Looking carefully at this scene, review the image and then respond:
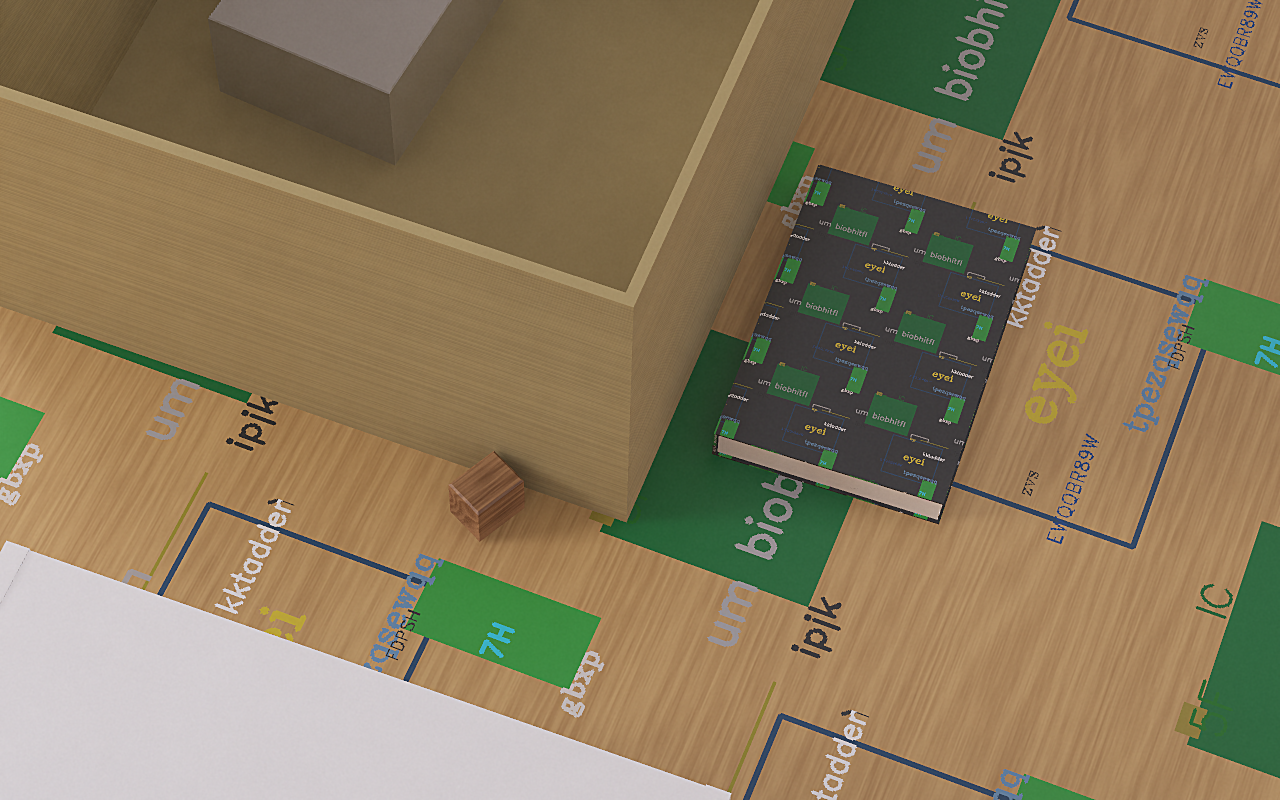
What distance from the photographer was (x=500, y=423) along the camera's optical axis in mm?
1623

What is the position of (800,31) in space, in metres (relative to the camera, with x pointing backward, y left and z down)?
(-1.691, -0.090, -0.206)

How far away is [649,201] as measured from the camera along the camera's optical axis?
1.77 metres

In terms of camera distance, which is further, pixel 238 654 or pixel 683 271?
pixel 683 271

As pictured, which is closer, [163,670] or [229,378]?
[163,670]

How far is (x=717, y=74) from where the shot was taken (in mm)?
1817

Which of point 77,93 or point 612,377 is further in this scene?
point 77,93

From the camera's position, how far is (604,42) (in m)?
1.83

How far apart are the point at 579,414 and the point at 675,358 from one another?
0.09 meters

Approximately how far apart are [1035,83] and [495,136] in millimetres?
327

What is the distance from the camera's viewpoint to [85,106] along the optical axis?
178.2 centimetres

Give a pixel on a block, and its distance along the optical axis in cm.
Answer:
(486, 496), 163.3 cm

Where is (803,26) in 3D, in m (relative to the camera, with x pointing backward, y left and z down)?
(-1.696, -0.092, -0.209)

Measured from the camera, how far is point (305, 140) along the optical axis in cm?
178.7

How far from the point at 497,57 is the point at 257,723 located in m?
0.62

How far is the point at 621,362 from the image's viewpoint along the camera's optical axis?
1.52 meters

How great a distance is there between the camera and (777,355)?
1.69 m

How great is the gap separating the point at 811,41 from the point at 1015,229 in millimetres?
160
